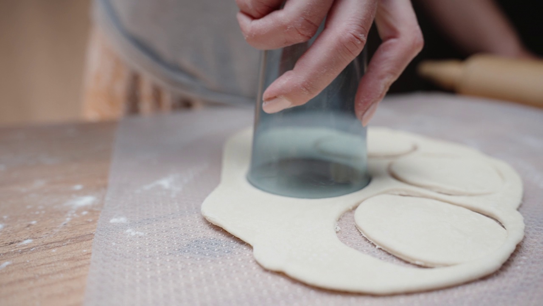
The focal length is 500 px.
Prompt: What is the Euclidean distance between the clear drinking glass at x=309, y=135 and the round dough cutout at x=427, y=230, in meters?
Response: My estimate is 0.108 metres.

Prompt: Test: the clear drinking glass at x=309, y=135 width greater than 0.1 metres? Write 1 for yes and 0 for no.
Response: 0

Prompt: Guess the length of the round dough cutout at x=427, y=230. Report lengths in meters.
Response: It measures roughly 0.079 metres.

Prompt: Which of the clear drinking glass at x=309, y=135 and the round dough cutout at x=427, y=230 is at the greater distance from the camera?
Response: The clear drinking glass is more distant.

